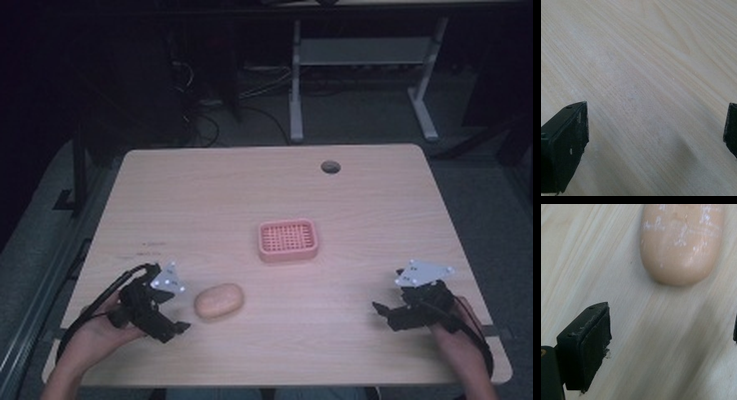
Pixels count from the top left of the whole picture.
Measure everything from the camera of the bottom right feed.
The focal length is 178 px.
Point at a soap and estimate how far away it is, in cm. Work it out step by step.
Pixel: (681, 242)
Opposite edges: (640, 244), (720, 244)
Size in pixels = 720 − 640 = 80 px
True size ≈ 5.4 cm
Distance from the camera = focal length × true size ÷ size in pixels = 178 × 5.4 ÷ 80 = 12.0 cm
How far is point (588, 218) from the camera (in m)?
0.151
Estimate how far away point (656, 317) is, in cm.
13.6
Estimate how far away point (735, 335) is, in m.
0.097
